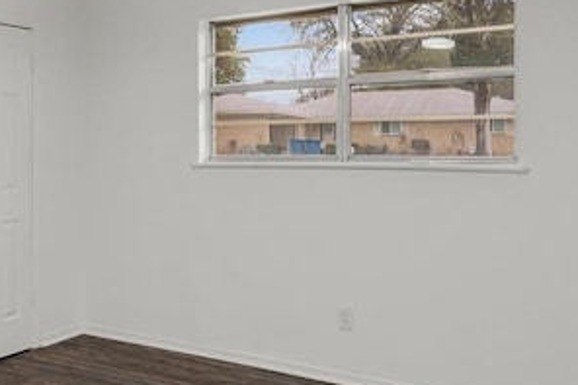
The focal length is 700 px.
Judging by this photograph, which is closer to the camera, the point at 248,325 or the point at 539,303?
the point at 539,303

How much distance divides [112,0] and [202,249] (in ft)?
5.98

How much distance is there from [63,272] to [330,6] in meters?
2.51

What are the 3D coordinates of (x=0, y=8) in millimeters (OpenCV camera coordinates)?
(-1789, -1141, 4083)

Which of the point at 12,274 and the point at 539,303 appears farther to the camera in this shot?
the point at 12,274

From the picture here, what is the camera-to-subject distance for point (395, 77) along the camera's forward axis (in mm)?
3926

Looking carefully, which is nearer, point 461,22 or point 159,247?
point 461,22

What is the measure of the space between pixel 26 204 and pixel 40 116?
591 mm

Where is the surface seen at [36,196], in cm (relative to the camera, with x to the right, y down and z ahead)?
(-167, 3, 446)

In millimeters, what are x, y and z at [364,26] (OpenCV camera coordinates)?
(414, -947, 4033)

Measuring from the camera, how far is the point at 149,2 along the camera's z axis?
453 cm

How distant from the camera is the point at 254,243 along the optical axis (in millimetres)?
4299

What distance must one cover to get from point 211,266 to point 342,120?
4.07ft

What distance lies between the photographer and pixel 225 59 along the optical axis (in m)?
4.50

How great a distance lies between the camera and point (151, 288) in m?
4.66

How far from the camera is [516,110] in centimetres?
362

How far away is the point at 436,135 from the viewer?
3.89 metres

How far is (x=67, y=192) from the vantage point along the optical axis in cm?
472

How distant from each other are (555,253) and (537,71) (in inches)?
34.0

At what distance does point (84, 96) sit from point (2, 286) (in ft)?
4.72

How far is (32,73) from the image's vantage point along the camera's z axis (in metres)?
4.37
